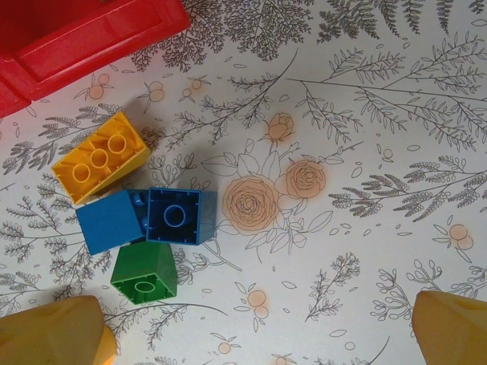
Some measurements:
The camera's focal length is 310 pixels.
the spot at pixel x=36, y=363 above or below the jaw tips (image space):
Below.
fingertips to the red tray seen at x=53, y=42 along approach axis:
14.0 centimetres.
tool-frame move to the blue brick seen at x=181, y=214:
4.4 centimetres to the left / 2.1 centimetres down / 9.6 centimetres forward.
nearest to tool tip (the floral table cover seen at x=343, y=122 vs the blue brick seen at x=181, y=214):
The blue brick.
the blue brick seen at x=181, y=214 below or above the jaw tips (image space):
Above.
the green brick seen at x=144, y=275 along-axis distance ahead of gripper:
8.4 centimetres.
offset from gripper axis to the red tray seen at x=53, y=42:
12.2 centimetres to the left / 7.4 centimetres up.
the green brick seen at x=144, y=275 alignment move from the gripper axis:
6.9 centimetres to the left / 5.8 centimetres down.
